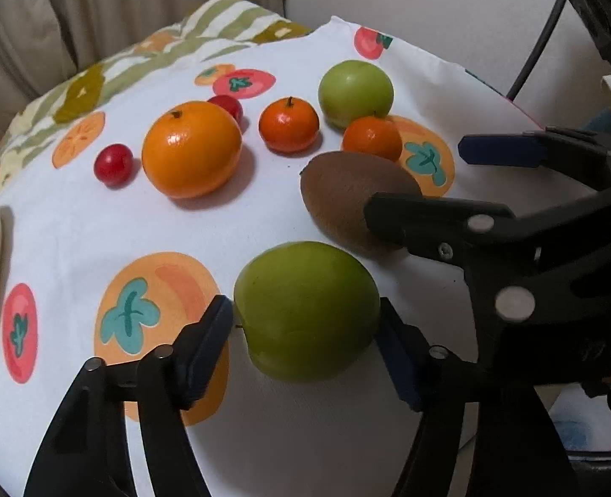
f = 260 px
(1) Has the spot at x=189, y=362 got more than 0.1 meters of space between it and the camera?
Solution: no
(2) Is the separation between the big orange @ x=192, y=149 and the camera under 0.062 meters?
Solution: no
(3) Say the depth of the spot at x=207, y=104. (in meters) Just the number.
Solution: 0.124
(4) the depth at the spot at x=340, y=186 (meters)? Just the number.
Solution: 0.115
(5) The big orange @ x=192, y=149 from the spot at x=114, y=158, distance (meters)? Just the number.
Solution: 0.083
